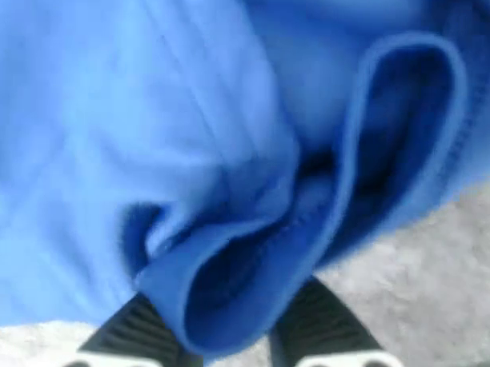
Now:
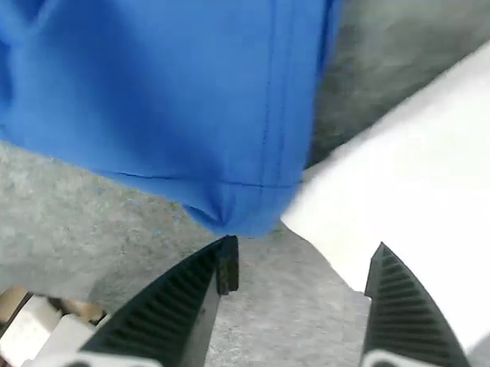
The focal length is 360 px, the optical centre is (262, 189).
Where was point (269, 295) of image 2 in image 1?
out of view
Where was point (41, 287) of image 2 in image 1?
out of view
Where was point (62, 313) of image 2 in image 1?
out of view
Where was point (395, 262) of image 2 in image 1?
on the gripper
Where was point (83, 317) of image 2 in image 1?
out of view
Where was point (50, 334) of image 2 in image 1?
out of view
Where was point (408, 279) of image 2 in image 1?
on the gripper
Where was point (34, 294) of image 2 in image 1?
out of view
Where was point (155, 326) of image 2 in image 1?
on the gripper
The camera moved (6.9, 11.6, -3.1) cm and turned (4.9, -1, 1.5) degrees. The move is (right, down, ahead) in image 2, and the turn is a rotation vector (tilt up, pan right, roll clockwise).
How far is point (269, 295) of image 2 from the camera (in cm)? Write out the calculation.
In image 1: out of view, so can't triangulate
Depth by eye ≈ 23.9 cm
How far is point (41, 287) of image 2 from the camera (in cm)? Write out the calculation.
In image 1: out of view, so can't triangulate
Depth by eye ≈ 24.6 cm
